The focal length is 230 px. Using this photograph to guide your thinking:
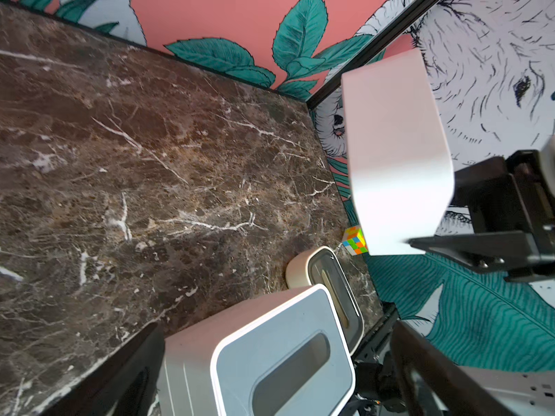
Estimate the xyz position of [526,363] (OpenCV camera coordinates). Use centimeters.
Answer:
(58.4, 34.1, 56.3)

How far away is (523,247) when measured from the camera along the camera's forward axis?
16.8 cm

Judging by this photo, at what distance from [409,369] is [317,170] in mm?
686

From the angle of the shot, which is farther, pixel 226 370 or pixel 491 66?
pixel 491 66

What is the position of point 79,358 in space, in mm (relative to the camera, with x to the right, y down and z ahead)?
(-227, 162, 269)

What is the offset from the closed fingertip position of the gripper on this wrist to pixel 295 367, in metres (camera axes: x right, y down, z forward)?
(0.019, 0.103, 0.144)

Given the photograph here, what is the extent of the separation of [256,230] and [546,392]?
18.66 inches

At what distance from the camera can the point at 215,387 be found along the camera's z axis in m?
0.190

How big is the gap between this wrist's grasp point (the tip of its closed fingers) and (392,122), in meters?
0.141

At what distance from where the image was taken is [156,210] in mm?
378

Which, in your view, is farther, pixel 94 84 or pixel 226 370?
pixel 94 84

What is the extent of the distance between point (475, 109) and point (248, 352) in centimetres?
72.8

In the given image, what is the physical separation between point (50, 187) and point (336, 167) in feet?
2.516

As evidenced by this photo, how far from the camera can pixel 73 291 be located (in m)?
0.283

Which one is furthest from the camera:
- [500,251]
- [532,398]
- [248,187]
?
[248,187]

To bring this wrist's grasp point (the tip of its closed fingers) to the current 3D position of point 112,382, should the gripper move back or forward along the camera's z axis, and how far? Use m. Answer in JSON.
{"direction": "back", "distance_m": 0.028}

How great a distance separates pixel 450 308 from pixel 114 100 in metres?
0.909

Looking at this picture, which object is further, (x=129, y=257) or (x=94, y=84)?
(x=94, y=84)

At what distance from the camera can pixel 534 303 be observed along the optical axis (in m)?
0.543

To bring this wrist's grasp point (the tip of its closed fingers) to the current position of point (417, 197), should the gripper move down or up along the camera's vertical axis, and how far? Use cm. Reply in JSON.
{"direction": "up", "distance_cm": 5.4}

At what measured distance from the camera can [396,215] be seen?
0.573 ft

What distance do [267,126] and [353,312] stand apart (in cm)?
48.7

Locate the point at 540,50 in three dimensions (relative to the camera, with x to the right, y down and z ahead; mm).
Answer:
(564, -316, 499)

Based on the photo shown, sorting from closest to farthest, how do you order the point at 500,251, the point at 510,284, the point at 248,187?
the point at 500,251 → the point at 248,187 → the point at 510,284

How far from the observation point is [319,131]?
0.903 metres

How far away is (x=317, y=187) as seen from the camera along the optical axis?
0.712 meters

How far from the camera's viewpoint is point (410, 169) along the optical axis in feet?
0.464
